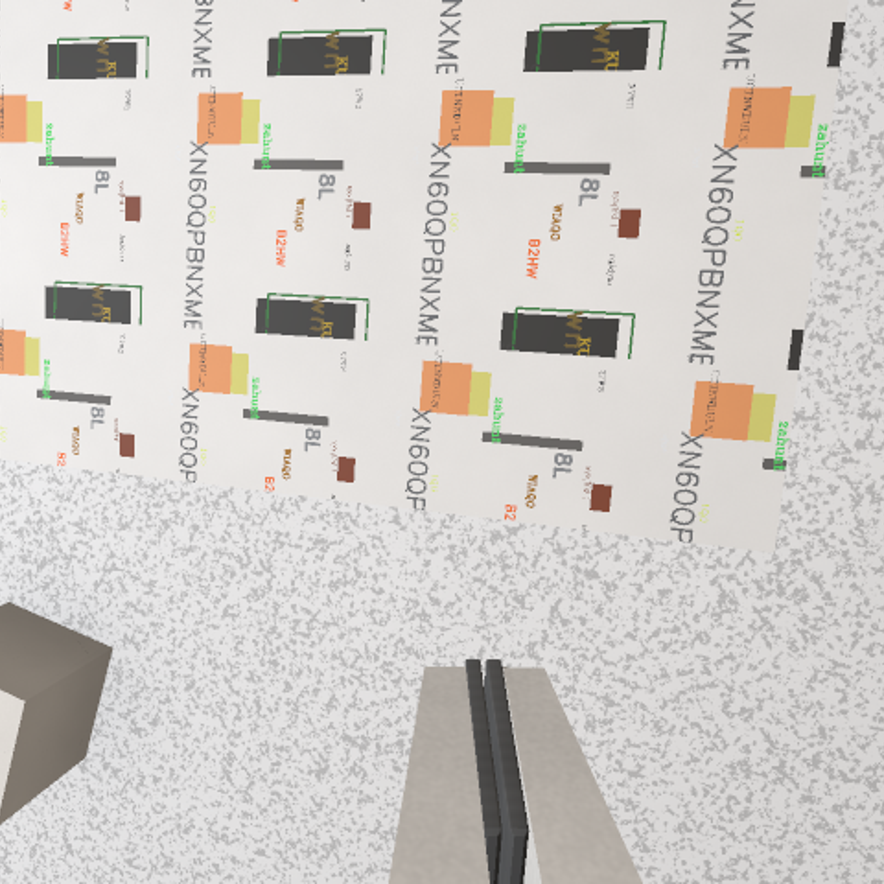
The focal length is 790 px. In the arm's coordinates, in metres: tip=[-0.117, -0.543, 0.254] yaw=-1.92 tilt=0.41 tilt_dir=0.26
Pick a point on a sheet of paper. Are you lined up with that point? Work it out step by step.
Sheet of paper: at (402, 249)
Where the gripper would land: (552, 489)
Error right in the image ≈ -0.051 m
Error up in the image ≈ 0.077 m
Image right, in the arm's axes = (cos(yaw), sin(yaw)) = (cos(-1.92), sin(-1.92)) = (-0.342, -0.940)
Image up, in the arm's axes = (-sin(yaw), cos(yaw)) = (0.940, -0.342)
Move = error right * image right + error up * image up = -0.051 * (-0.342, -0.940) + 0.077 * (0.940, -0.342) = (0.090, 0.022) m
New position = tip + move = (-0.117, -0.543) + (0.090, 0.022) = (-0.027, -0.521) m
Length of the move = sqrt(0.090^2 + 0.022^2) = 0.093 m
Lined up (within 0.02 m)? 0.093 >= 0.02, so no
